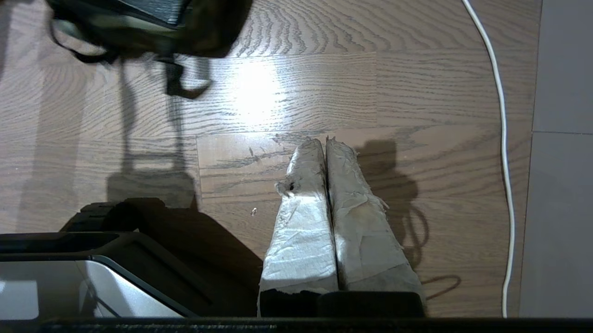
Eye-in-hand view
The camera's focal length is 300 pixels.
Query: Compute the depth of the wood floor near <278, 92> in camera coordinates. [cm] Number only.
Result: 52.1
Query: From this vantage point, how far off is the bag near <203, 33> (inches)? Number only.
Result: 19.9
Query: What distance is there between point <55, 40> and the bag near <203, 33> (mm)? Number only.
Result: 263
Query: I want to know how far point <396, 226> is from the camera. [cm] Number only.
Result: 55.2
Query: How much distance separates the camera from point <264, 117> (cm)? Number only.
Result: 52.8
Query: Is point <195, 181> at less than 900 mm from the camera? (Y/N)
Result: Y
